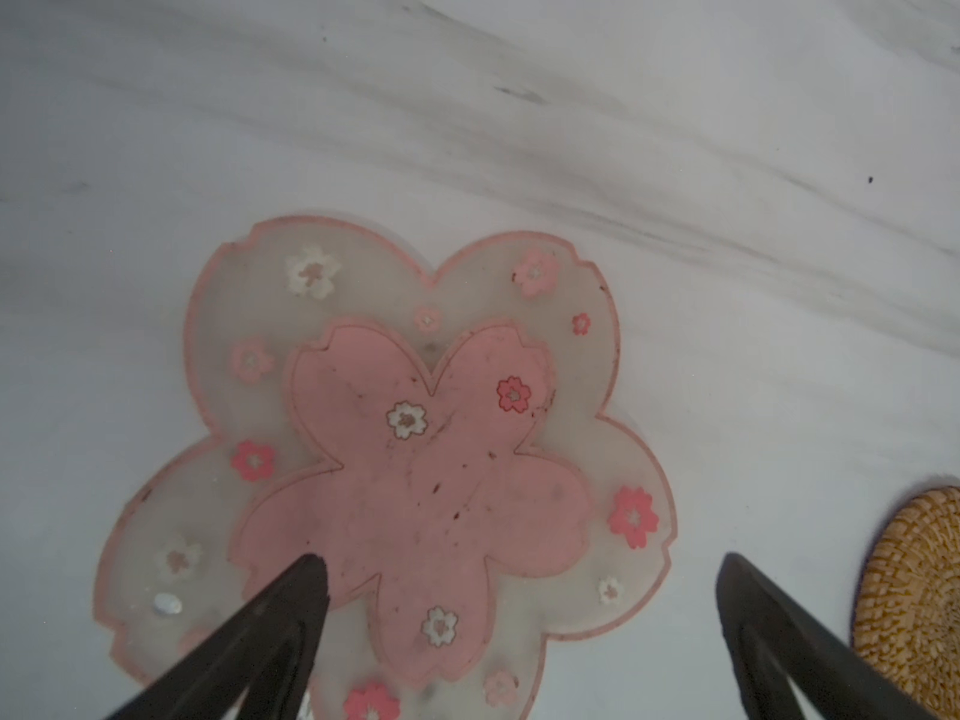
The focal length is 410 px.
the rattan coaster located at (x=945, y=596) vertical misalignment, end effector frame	Down by 7.8 cm.
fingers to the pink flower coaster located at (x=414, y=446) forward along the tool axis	3.3 cm.
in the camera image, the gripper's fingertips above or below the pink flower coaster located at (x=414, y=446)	Below.
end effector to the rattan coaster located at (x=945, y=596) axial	4.7 cm.
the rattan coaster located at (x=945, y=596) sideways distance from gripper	Right by 18.3 cm.
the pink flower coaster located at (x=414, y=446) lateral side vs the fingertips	Left.
